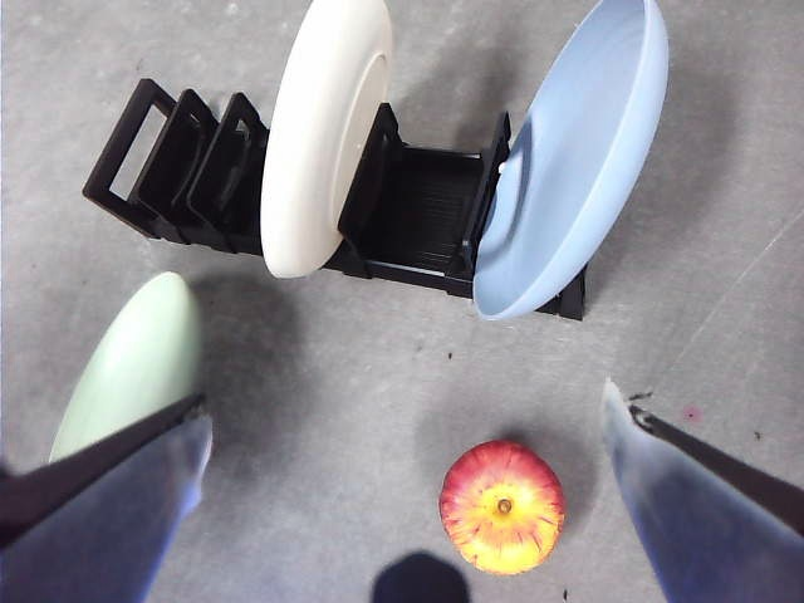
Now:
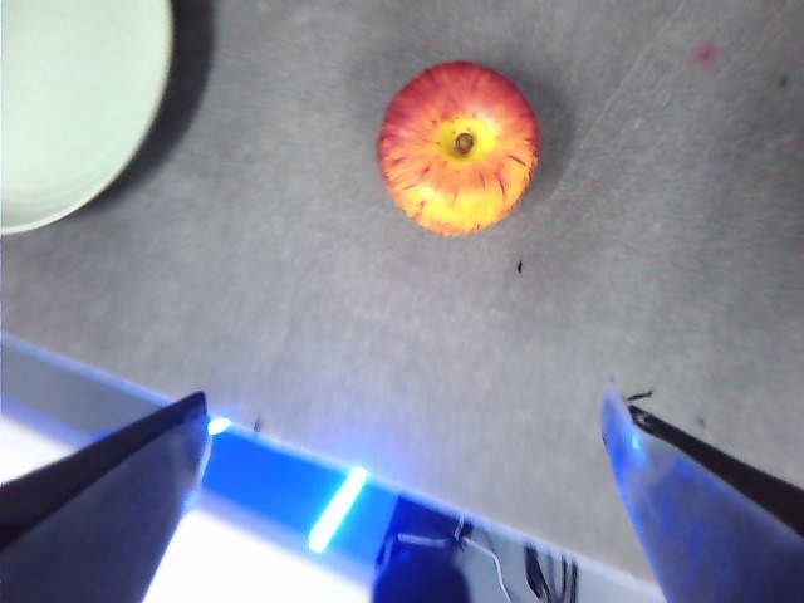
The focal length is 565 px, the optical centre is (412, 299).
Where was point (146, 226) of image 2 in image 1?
[259, 554]
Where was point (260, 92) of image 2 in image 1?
[352, 443]
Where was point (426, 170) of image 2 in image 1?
[477, 529]
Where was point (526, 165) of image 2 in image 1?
[554, 523]
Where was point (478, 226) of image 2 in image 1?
[522, 571]
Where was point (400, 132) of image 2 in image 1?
[455, 499]
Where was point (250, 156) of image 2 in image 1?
[342, 494]
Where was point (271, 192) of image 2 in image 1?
[358, 525]
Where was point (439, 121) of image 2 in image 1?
[484, 490]
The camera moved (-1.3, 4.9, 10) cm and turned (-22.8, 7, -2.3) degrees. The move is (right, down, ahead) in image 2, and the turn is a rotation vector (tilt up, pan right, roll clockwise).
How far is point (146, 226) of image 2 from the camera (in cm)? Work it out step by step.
Same point in image 1: (259, 554)
Lens distortion: small
Corrected for the turn = (259, 554) rotated by (22.8, -7, 2.3) degrees = (193, 311)
Parallax in y = 311 - 226 = 85 px
Pixels from centre = 311 - 299 = 12 px
Depth = (focal length · move down - pixels from centre · move ahead) / parallax = (565 · 4.9 - 12 · 10) / 85 = (2768.5 - 120) / 85 = 2648.5 / 85 = 31.2 cm
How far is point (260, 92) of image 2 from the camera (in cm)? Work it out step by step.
Same point in image 1: (352, 443)
Lens distortion: small
Corrected for the turn = (352, 443) rotated by (22.8, -7, 2.3) degrees = (281, 211)
Parallax in y = 211 - 92 = 119 px
Pixels from centre = 211 - 299 = -88 px
Depth = (focal length · move down - pixels from centre · move ahead) / parallax = (565 · 4.9 - (-88) · 10) / 119 = (2768.5 - (-880)) / 119 = 3648.5 / 119 = 30.7 cm
